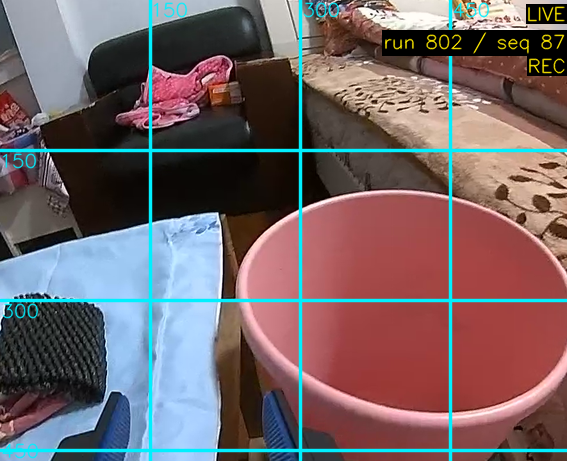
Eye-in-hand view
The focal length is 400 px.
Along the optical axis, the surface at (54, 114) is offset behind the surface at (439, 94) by 0.7 meters.
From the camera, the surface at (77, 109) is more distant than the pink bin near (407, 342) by 0.9 meters.
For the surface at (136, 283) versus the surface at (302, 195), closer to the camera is the surface at (136, 283).
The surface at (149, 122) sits 1.4 meters from the camera.
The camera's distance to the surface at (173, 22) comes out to 1.7 meters.
